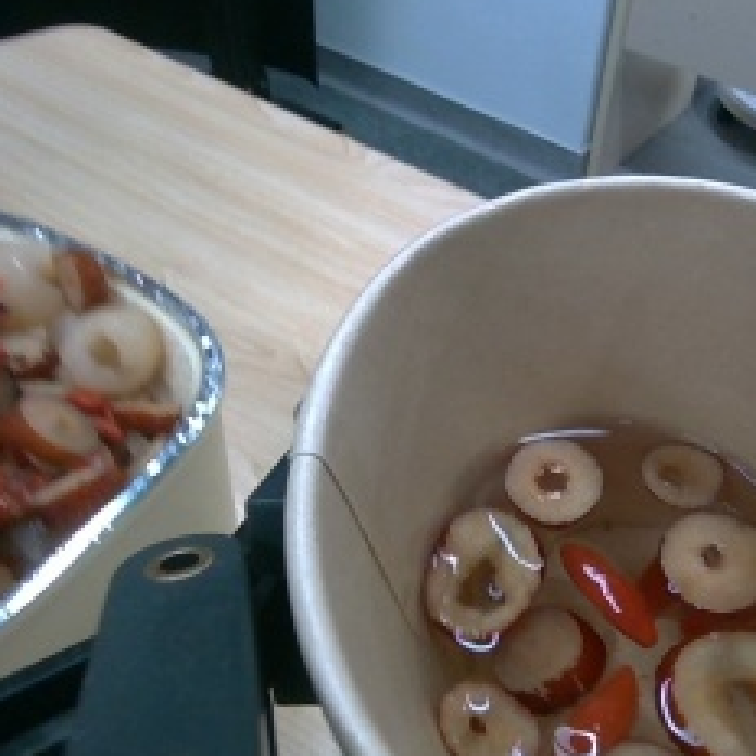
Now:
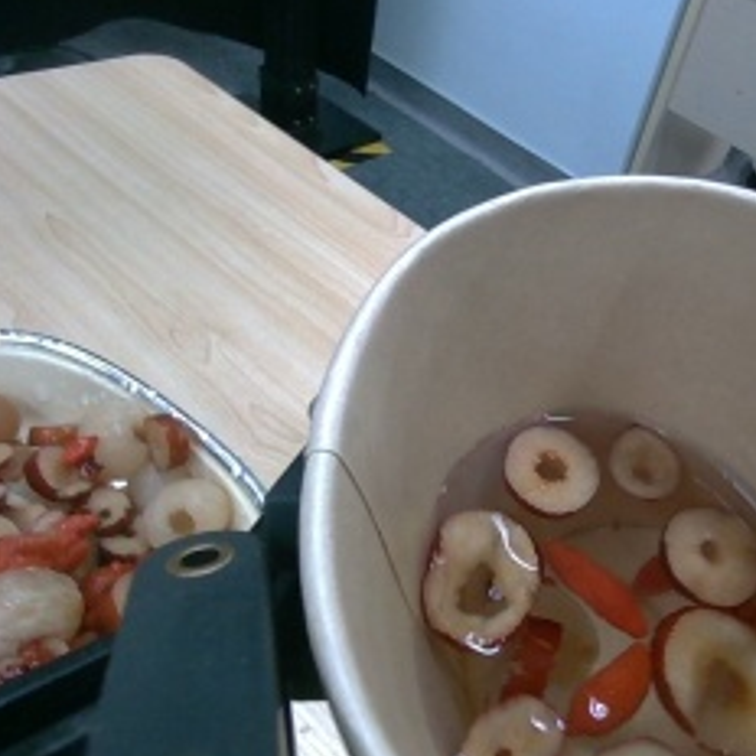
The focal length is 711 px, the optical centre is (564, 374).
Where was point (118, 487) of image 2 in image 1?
[34, 334]
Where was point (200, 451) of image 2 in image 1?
[124, 289]
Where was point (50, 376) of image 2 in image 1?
out of view
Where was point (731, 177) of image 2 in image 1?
[701, 116]
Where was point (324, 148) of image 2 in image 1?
hidden
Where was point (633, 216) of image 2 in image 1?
moved
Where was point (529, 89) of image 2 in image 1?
[481, 53]
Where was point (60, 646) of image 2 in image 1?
out of view
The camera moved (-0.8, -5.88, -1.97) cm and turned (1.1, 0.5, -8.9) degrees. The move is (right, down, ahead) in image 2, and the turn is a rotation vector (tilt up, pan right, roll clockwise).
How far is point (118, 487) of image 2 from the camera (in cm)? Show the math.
Same point in image 1: (34, 334)
Lens distortion: small
Without the rotation = (34, 334) rotated by (-1.1, -0.5, 8.9) degrees = (37, 265)
Shift in y = 265 - 487 = -222 px
Pixels from centre = 265 - 374 = -109 px
Depth = (focal length * move down - pixels from centre * move ahead) / shift = (711 * (-5.88) - (-109) * (-1.97)) / (-222) = (-4180.68 - 214.73) / (-222) = -4395.41 / (-222) = 19.8 cm
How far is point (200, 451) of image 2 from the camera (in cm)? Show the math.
Same point in image 1: (124, 289)
Lens distortion: small
Without the rotation = (124, 289) rotated by (-1.1, -0.5, 8.9) degrees = (134, 235)
Shift in y = 235 - 451 = -216 px
Pixels from centre = 235 - 374 = -139 px
Depth = (focal length * move down - pixels from centre * move ahead) / shift = (711 * (-5.88) - (-139) * (-1.97)) / (-216) = (-4180.68 - 273.83) / (-216) = -4454.51 / (-216) = 20.6 cm
